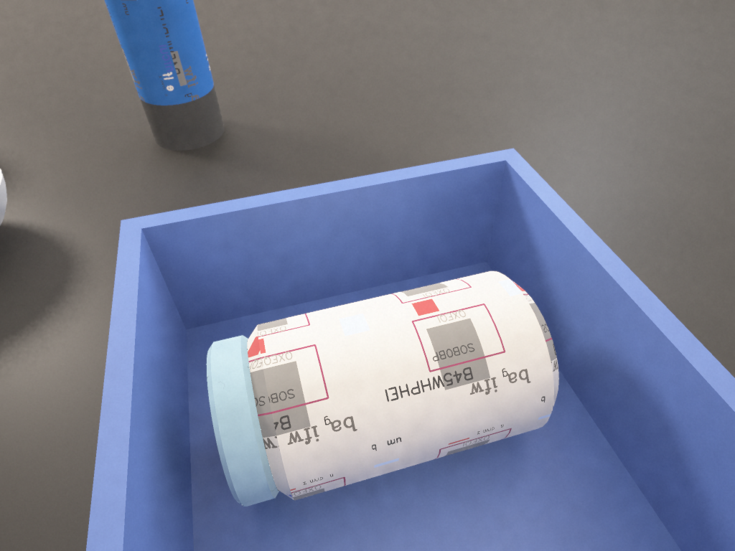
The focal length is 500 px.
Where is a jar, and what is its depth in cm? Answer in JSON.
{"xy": [379, 386], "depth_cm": 17.5}
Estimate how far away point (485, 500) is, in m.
0.208
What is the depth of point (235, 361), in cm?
18.0
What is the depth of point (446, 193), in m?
0.264
